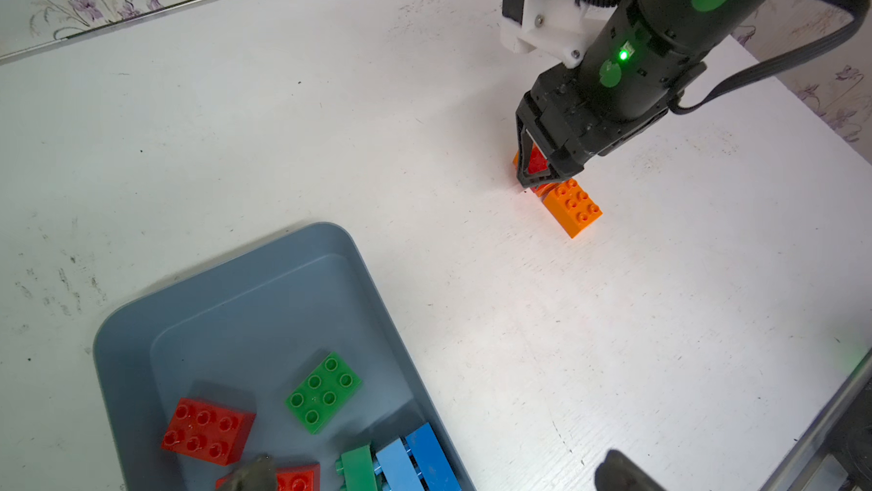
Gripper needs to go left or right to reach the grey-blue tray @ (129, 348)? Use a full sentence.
The grey-blue tray lies to the gripper's left.

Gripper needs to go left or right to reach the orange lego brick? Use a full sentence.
The orange lego brick lies to the gripper's right.

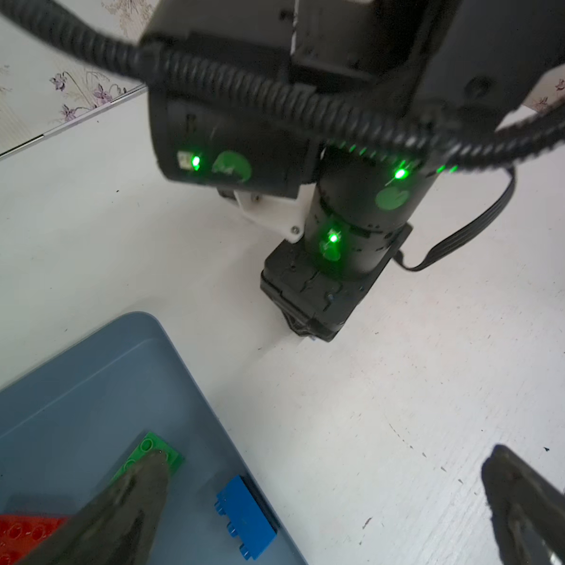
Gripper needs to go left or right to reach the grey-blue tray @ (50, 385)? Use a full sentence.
The grey-blue tray @ (50, 385) lies to the gripper's left.

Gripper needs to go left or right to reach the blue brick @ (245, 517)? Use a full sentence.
The blue brick @ (245, 517) lies to the gripper's left.

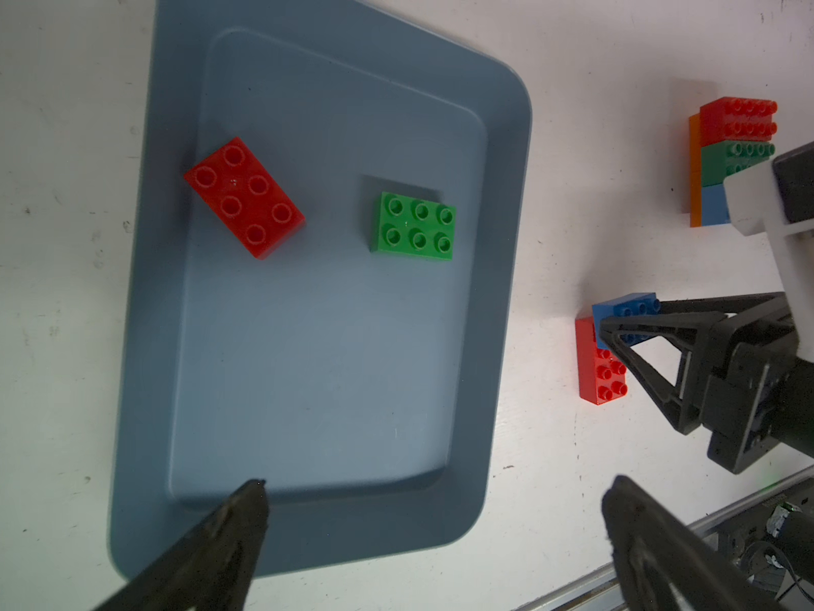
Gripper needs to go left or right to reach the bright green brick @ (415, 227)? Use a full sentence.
The bright green brick @ (415, 227) lies to the gripper's left.

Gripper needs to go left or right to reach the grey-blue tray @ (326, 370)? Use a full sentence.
The grey-blue tray lies to the gripper's left.

